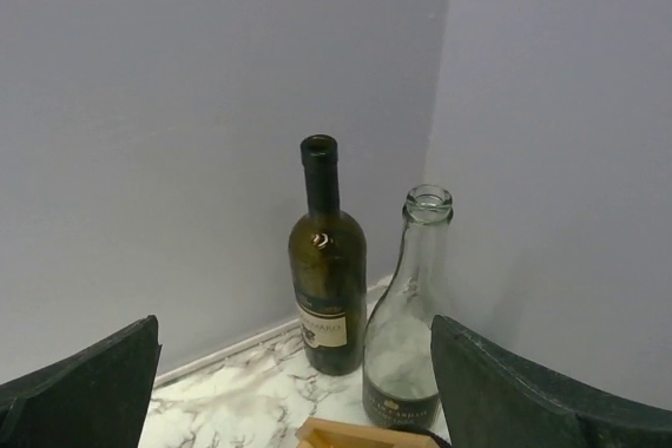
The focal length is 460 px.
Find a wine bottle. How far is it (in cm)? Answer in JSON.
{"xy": [328, 284], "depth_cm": 43.4}
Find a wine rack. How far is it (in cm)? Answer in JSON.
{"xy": [369, 436], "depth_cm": 28.3}
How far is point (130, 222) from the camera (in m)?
0.43
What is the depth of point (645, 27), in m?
0.28
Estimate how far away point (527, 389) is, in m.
0.09
